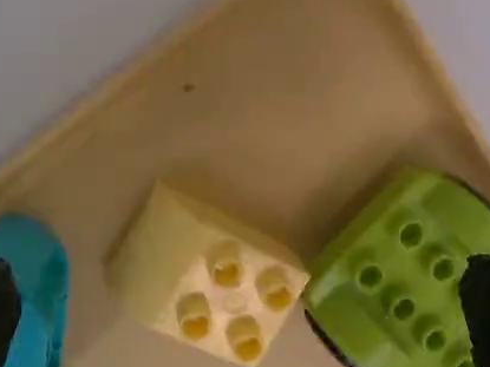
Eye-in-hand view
From the camera's view, which of the two is not the leftmost: the green car at <406, 270> or the pale yellow block at <207, 276>?
=> The green car
With the camera looking straight north, which compass direction, east or west, leads from the pale yellow block at <207, 276> toward the green car at <406, 270>?
=> East
